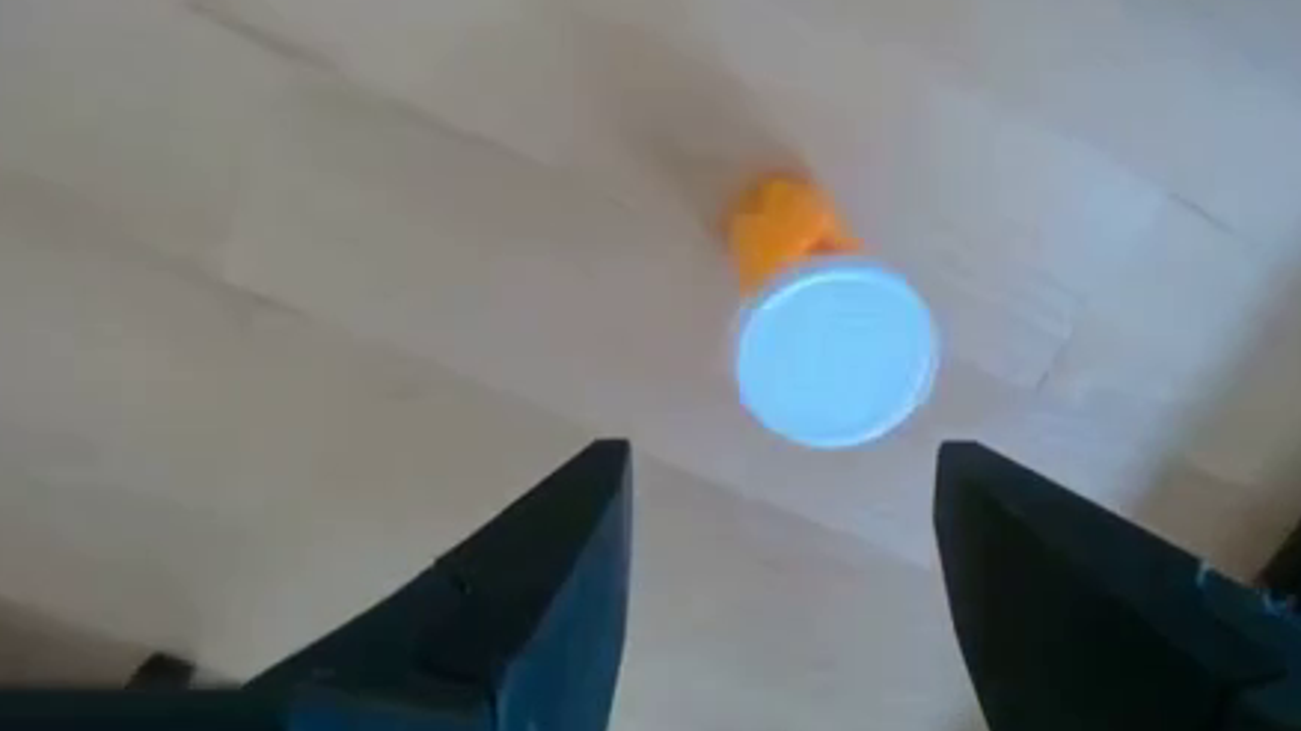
From the image, the width of the white cap is estimated at 2.8 centimetres.
In camera coordinates, the white cap has a depth of 13.1 centimetres.
